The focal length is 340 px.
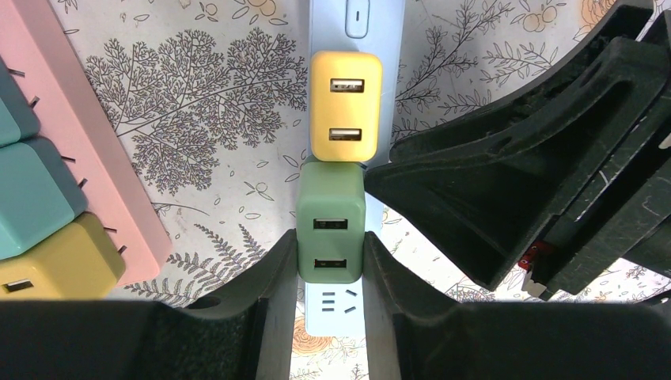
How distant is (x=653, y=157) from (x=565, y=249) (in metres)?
0.045

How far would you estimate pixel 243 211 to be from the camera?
0.712 ft

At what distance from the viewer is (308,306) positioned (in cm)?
21.5

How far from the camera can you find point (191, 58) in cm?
18.1

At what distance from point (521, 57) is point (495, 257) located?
12.3 cm

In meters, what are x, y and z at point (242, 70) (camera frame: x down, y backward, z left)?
(-0.067, -0.185, 0.052)

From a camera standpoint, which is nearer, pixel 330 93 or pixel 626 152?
pixel 626 152

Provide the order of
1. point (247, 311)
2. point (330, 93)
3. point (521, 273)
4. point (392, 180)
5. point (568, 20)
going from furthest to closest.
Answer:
point (521, 273) > point (568, 20) > point (392, 180) > point (330, 93) > point (247, 311)

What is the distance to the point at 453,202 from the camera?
14.9 cm

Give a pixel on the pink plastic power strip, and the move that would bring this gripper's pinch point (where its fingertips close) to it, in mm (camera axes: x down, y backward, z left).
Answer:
(88,134), offset (-48, -17, 121)

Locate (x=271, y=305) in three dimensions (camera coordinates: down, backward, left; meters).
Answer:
(0.023, -0.072, 0.014)

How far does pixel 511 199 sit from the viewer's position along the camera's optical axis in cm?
13.1

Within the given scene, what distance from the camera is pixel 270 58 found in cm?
18.4

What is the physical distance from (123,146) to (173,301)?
0.113 meters

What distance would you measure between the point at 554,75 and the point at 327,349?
23.6 cm

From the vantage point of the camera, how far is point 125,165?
0.192m

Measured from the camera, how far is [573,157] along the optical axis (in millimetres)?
104

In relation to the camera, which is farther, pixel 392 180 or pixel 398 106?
pixel 398 106
